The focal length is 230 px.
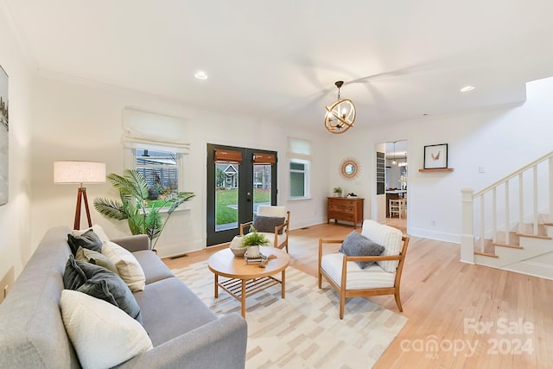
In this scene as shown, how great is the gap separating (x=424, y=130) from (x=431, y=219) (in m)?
1.92

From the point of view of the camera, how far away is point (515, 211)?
3.96m

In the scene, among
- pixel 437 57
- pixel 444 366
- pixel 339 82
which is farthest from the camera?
pixel 339 82

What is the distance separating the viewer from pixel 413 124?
5090 mm

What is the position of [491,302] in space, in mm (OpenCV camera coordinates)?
(2224, 1226, 2369)

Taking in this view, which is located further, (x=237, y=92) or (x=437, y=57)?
(x=237, y=92)

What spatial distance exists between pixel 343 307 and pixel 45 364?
6.58 ft

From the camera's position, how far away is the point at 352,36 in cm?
212

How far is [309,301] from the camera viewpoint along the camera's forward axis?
2.38 meters

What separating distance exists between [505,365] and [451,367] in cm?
40

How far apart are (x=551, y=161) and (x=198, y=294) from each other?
4.71 metres

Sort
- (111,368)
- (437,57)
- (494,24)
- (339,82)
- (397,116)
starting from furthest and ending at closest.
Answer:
(397,116) → (339,82) → (437,57) → (494,24) → (111,368)

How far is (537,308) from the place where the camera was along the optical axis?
2.24 meters

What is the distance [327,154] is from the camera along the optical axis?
6656mm

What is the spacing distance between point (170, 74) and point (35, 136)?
5.89 feet

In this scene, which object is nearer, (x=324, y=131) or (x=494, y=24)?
(x=494, y=24)

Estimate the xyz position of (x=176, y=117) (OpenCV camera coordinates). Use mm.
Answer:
(-1688, -1125, 3869)

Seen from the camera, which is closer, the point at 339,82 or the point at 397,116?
the point at 339,82

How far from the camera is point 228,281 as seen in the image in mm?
2770

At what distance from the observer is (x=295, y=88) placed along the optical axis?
333 cm

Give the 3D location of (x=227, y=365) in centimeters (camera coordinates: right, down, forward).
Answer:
(-22, 82, 104)

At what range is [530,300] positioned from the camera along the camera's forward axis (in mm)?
2393

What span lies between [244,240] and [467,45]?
296 centimetres
